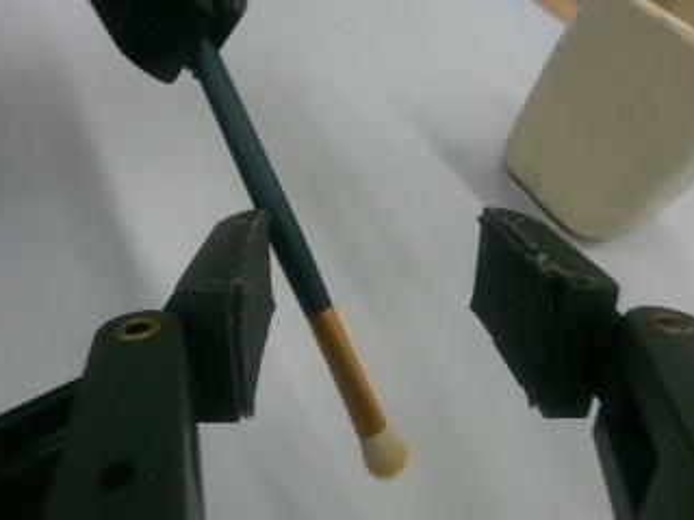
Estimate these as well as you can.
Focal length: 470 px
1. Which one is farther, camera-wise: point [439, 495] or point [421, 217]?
point [421, 217]
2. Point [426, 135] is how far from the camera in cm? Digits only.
28.9
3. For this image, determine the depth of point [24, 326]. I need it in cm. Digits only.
18.2
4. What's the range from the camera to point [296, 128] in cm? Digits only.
27.4
